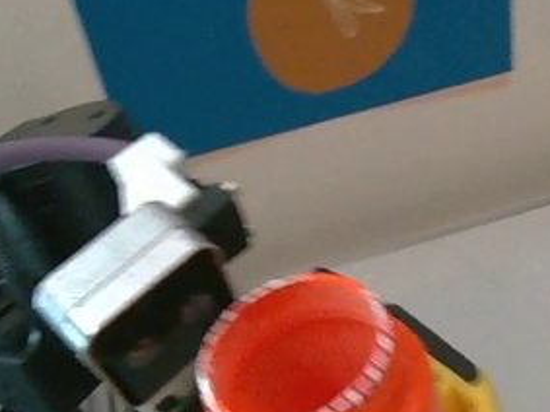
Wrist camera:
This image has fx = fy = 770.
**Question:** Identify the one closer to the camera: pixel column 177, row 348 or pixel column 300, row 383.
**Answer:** Pixel column 300, row 383

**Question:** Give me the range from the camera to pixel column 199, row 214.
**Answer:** 20.5 cm

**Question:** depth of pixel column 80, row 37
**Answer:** 70.8 cm

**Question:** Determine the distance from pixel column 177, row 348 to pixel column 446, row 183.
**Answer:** 70.6 cm

